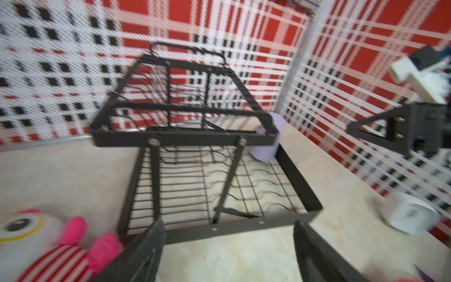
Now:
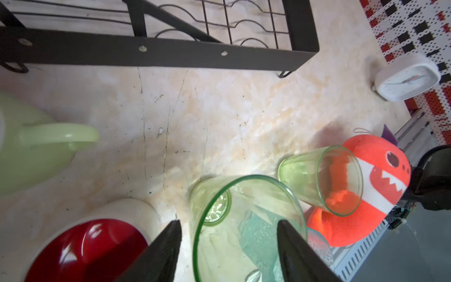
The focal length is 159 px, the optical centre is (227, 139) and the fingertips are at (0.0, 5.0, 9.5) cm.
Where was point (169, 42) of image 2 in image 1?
[230, 223]
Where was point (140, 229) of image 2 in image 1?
out of view
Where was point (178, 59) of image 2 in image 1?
[232, 230]
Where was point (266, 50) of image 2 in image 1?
[288, 216]
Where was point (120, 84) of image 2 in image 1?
[191, 254]
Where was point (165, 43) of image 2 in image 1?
[227, 223]
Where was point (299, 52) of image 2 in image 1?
[310, 212]
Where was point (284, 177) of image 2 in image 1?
out of view
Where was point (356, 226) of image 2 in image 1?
out of view
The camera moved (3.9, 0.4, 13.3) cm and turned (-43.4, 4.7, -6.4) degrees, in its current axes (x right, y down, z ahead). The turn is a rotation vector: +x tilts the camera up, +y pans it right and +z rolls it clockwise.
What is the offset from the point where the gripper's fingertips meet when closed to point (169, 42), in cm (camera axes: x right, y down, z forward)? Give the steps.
In image 1: (230, 223)
Lens distortion: small, but non-square pixels can throw off triangulation
Depth by eye ≈ 17.2 cm
Right of the camera ≈ -6.3 cm
Down from the camera ≈ -9.9 cm
From the fingertips = (right, down, depth) - fingertips = (-6.3, -9.9, 17.2) - (0.0, 5.0, 9.5) = (-6.3, -14.9, 7.7) cm
Would closing now pinch that exact spot? no
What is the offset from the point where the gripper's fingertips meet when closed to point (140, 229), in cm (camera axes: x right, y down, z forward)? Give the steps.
In image 1: out of view, so can't triangulate
Depth by eye ≈ 13.1 cm
Right of the camera ≈ -7.2 cm
Down from the camera ≈ 7.0 cm
From the fingertips = (right, down, depth) - fingertips = (-7.2, 7.0, 13.1) - (0.0, 5.0, 9.5) = (-7.2, 2.0, 3.6) cm
Would closing now pinch that exact spot? no
